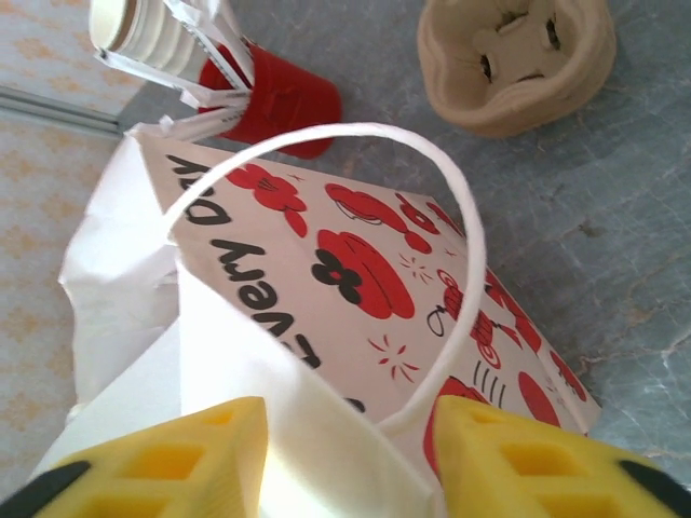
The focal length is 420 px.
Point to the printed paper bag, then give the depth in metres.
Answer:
[410,281], 0.217 metres

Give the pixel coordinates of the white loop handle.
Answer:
(466,216)

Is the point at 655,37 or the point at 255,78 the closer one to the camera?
the point at 655,37

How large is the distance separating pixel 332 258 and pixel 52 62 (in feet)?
2.564

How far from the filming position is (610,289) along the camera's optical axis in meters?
0.287

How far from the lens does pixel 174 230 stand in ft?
0.474

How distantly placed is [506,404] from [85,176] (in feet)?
2.999

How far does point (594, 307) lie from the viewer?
29.3 cm

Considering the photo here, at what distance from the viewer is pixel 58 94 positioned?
0.783m

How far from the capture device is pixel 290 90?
15.47 inches

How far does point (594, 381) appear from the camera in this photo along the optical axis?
0.958 ft

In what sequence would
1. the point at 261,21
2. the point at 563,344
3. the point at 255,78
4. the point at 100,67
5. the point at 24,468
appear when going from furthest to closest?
the point at 100,67, the point at 24,468, the point at 261,21, the point at 255,78, the point at 563,344

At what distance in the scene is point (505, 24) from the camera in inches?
11.39

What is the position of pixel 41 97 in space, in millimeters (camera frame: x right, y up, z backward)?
(-575, 295, -780)

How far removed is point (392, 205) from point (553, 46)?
143 mm

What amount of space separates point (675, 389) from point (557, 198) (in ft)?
0.474

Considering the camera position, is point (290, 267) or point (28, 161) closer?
point (290, 267)

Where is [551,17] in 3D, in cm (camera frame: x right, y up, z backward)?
(12.8, 15.2, -26.7)

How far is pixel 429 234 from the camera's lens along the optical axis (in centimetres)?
29.0
